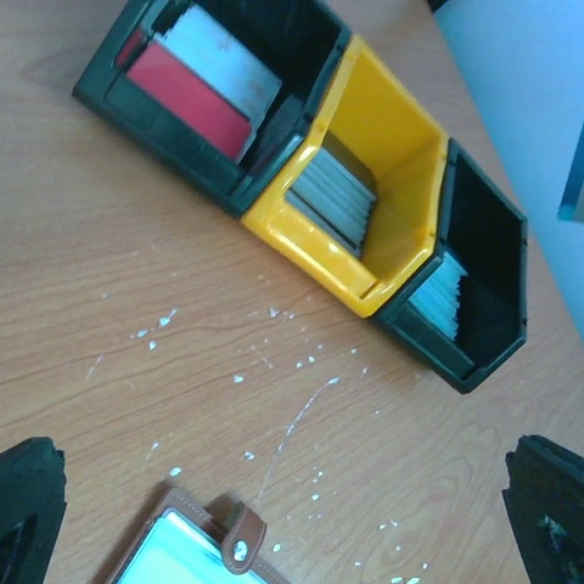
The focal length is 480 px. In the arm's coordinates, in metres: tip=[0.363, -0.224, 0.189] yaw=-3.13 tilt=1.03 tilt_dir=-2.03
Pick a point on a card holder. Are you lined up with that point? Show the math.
Card holder: at (180, 540)
Spot straight below the gripper: (59, 491)
Error right in the image ≈ 0.060 m
Error up in the image ≈ -0.022 m
Image right, in the arm's axes = (cos(yaw), sin(yaw)) = (cos(-3.13), sin(-3.13)) = (-1.000, -0.012)
Image up, in the arm's axes = (-sin(yaw), cos(yaw)) = (0.012, -1.000)
Move = error right × image right + error up × image up = 0.060 × (-1.000, -0.012) + (-0.022) × (0.012, -1.000) = (-0.060, 0.021) m
Goal = tip + move = (0.363, -0.224) + (-0.060, 0.021) = (0.303, -0.203) m
Distance to move = √((-0.060)² + 0.021²) = 0.064 m
Lined up (within 0.02 m)? 0.064 ≥ 0.02, so no
